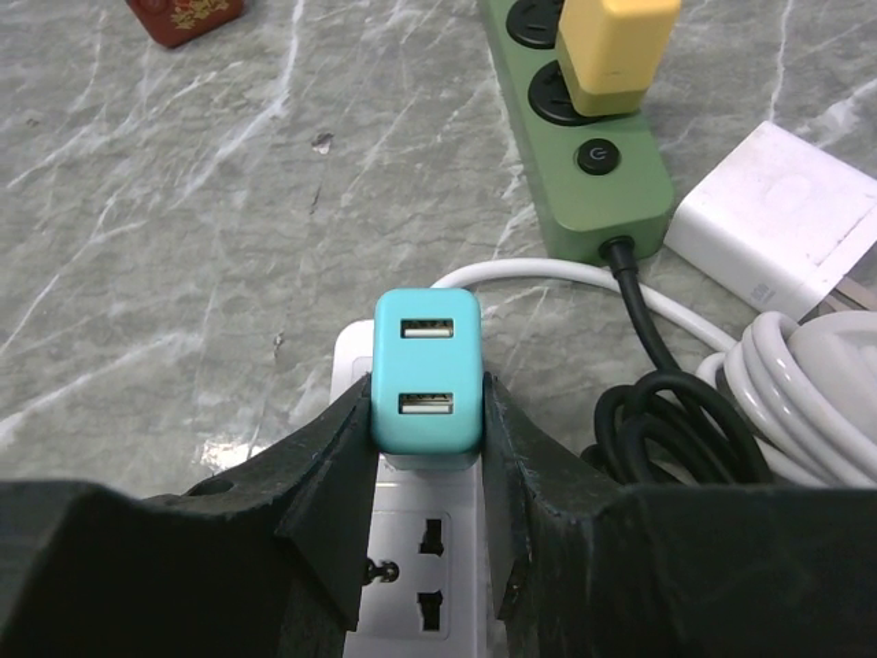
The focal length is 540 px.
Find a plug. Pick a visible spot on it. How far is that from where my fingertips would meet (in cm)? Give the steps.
Where the fingertips would meet: at (429, 393), depth ≈ 14.9 cm
Plug: at (428, 370), depth ≈ 13.3 cm
Ahead = object depth - fingertip depth = 13.3 - 14.9 = -1.6 cm
Right of the fingertips ≈ 0.0 cm
Down from the fingertips ≈ -0.7 cm
Total distance = sqrt(ahead^2 + right^2 + down^2) = sqrt((-1.6)^2 + 0.0^2 + (-0.7)^2) = 1.7 cm
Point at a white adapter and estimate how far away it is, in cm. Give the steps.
Location: (777, 222)
Opposite edges: (711, 172), (850, 269)
Apparent size = sqrt((850 - 711)^2 + (269 - 172)^2) = 169 px
Actual size ≈ 5.5 cm
Distance from the camera = focal length * actual size / apparent size = 540 * 5.5 / 169 = 17.6 cm
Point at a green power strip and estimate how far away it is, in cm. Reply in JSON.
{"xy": [585, 209], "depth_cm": 19.8}
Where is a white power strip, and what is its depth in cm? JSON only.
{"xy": [433, 507], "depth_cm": 16.5}
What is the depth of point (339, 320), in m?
0.224
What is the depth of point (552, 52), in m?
0.229
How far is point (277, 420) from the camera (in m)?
0.210
